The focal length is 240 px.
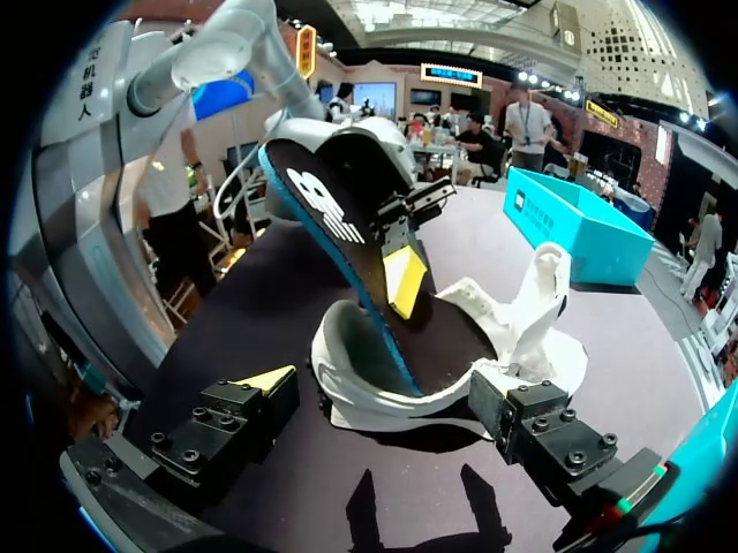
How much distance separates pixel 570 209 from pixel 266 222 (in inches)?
65.09

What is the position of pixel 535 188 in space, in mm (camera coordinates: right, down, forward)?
(350, -222, 456)

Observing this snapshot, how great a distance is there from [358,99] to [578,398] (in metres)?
6.995

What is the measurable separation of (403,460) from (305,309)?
23.5cm

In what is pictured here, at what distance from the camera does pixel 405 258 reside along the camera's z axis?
0.151m

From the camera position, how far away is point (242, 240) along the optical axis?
1.983 meters

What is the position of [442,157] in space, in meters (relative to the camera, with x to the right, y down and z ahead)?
(0.812, -1.798, 3.063)

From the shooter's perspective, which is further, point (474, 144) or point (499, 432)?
point (474, 144)

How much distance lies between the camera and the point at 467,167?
256.9 centimetres

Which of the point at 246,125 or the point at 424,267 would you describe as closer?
the point at 424,267

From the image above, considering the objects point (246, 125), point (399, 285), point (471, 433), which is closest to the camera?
point (399, 285)

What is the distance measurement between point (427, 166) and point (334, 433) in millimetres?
3494

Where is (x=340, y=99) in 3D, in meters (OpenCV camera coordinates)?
(-0.558, -2.318, 2.384)

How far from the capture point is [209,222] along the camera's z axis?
1799 millimetres

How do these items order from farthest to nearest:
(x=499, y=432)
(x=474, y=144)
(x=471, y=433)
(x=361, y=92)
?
(x=361, y=92)
(x=474, y=144)
(x=471, y=433)
(x=499, y=432)

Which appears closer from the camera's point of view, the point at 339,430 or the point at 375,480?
the point at 375,480

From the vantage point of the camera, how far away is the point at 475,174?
2605 millimetres

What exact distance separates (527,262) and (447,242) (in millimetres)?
175

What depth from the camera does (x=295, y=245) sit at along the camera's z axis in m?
0.472

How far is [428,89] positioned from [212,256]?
6.371 metres

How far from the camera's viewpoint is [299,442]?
184 millimetres

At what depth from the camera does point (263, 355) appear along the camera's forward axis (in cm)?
26.3

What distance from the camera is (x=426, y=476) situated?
16.3cm
